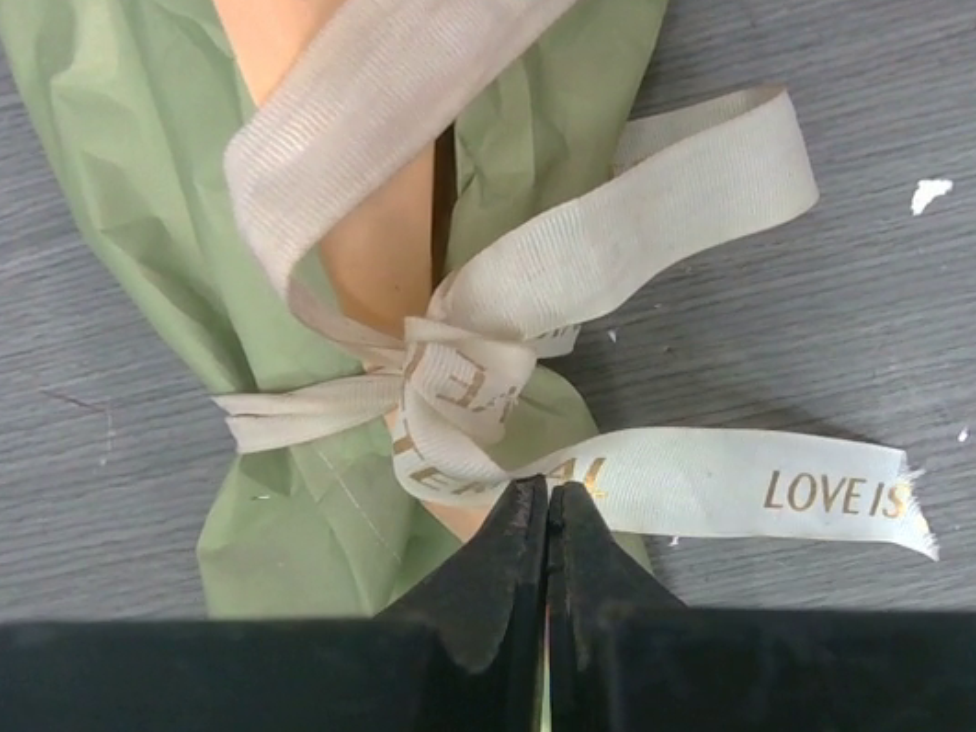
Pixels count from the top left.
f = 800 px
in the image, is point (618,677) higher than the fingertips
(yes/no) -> No.
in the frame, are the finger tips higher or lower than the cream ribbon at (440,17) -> Lower.
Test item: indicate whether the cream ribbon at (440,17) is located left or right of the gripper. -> Left.
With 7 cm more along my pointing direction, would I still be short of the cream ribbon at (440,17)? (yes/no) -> No.
